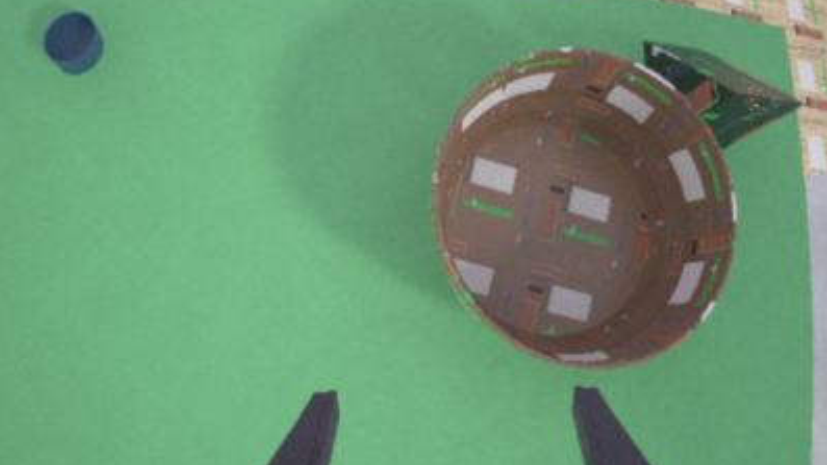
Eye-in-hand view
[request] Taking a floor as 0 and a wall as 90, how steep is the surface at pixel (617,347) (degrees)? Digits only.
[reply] 77
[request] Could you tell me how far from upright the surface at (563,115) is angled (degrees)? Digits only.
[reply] 24
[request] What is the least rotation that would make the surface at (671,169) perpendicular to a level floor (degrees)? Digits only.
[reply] 16
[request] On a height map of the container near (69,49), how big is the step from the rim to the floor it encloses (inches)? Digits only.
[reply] 0.5
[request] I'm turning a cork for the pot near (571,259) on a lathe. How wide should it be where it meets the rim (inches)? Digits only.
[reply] 5.9
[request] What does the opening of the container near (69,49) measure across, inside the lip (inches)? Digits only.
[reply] 1.2
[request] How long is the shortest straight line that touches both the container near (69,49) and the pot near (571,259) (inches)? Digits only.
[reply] 7.9
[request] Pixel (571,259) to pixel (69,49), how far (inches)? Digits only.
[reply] 12.2
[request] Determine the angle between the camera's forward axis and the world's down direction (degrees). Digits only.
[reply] 13
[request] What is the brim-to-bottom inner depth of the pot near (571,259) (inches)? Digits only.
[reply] 2.6
